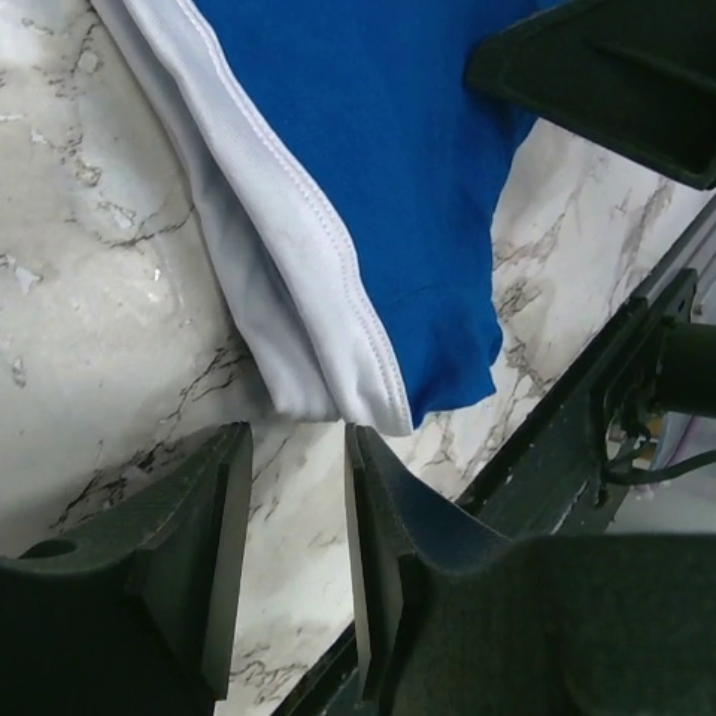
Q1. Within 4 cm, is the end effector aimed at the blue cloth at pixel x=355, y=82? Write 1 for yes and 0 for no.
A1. 0

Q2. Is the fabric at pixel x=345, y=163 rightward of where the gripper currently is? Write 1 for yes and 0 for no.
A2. 1

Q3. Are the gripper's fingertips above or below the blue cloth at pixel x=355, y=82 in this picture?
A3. below

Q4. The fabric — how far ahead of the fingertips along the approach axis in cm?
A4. approx. 5.9 cm

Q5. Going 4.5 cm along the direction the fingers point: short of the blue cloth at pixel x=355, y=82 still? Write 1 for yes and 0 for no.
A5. 1

